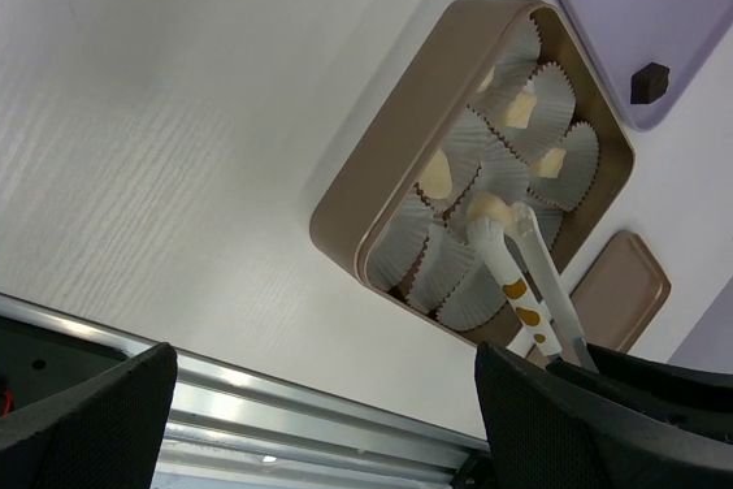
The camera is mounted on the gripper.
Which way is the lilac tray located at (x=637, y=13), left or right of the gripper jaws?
right
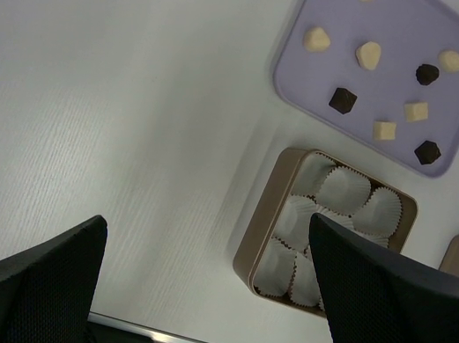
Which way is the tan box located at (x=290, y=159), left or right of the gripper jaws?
right
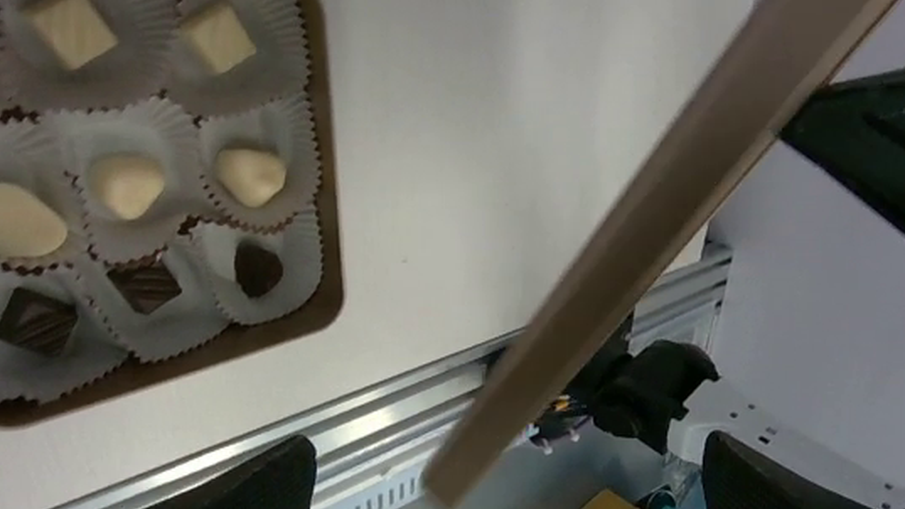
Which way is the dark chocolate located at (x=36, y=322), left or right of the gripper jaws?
left
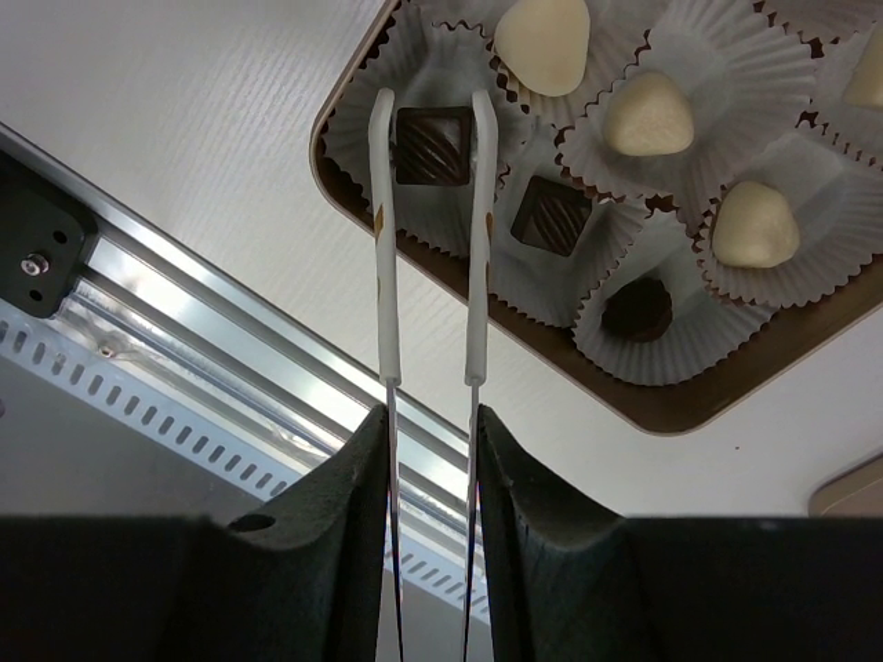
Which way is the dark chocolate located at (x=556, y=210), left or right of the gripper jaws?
right
